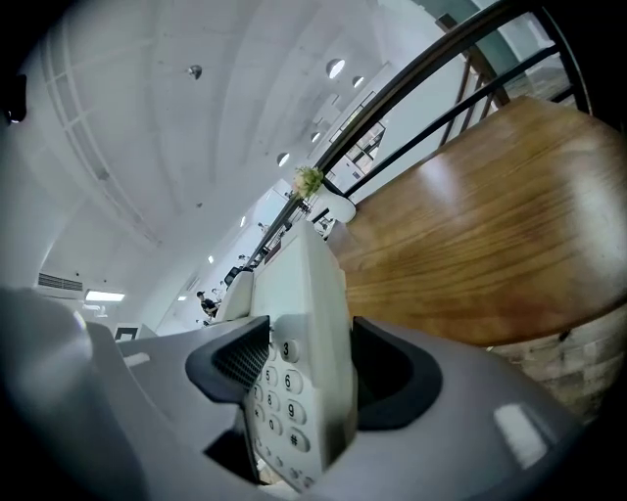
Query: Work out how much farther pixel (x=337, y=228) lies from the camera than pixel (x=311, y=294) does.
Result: The depth gap between pixel (x=311, y=294) and the farther pixel (x=337, y=228) is 816 millimeters.
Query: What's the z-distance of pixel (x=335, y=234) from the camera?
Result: The z-distance from the camera to pixel (x=335, y=234) is 877 millimeters.
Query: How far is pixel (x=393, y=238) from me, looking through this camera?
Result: Pixel (x=393, y=238) has a depth from the camera of 435 millimeters.
